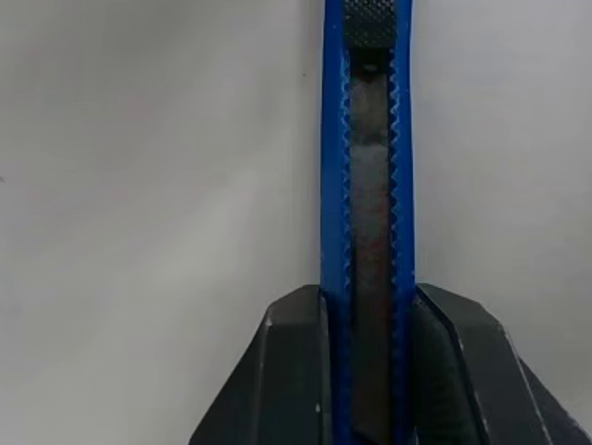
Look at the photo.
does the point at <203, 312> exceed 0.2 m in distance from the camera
nope
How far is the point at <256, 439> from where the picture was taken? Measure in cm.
It's 6.3 cm away.
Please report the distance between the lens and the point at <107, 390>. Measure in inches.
Maybe 4.5 in.
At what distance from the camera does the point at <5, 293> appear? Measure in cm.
The point at <5, 293> sits about 12.4 cm away.
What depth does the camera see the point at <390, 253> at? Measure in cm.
It's 9.5 cm away.
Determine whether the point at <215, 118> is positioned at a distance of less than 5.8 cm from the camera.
nope
